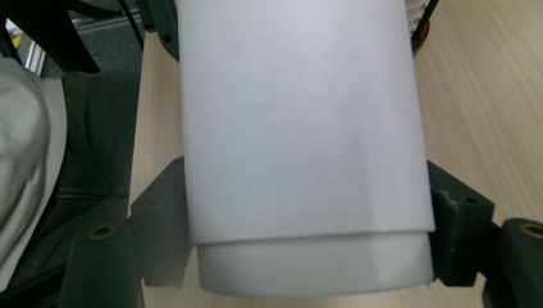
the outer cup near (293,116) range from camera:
6.6 cm.
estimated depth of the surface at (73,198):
33.3 cm.
